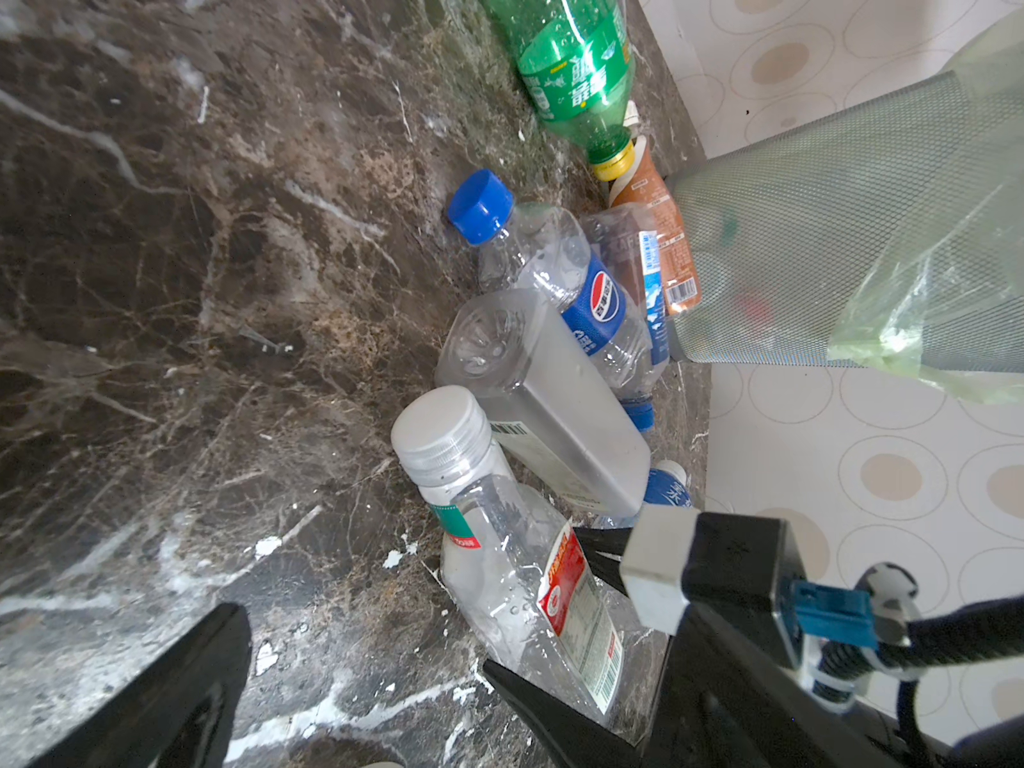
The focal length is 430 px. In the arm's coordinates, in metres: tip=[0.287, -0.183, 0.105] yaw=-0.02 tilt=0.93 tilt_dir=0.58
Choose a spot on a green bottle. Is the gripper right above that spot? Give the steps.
Green bottle: pixel (565, 38)
Spot straight below the gripper: (257, 532)
Error right in the image ≈ 0.146 m
Error up in the image ≈ 0.231 m
Image right, in the arm's axes = (cos(yaw), sin(yaw)) = (cos(-0.02), sin(-0.02)) = (1.000, -0.020)
Image up, in the arm's axes = (-sin(yaw), cos(yaw)) = (0.020, 1.000)
Move = error right × image right + error up × image up = 0.146 × (1.000, -0.020) + 0.231 × (0.020, 1.000) = (0.151, 0.228) m
Goal = tip + move = (0.287, -0.183) + (0.151, 0.228) = (0.438, 0.045) m
Length of the move = √(0.151² + 0.228²) = 0.273 m
Lined up (within 0.02 m)? 0.273 ≥ 0.02, so no
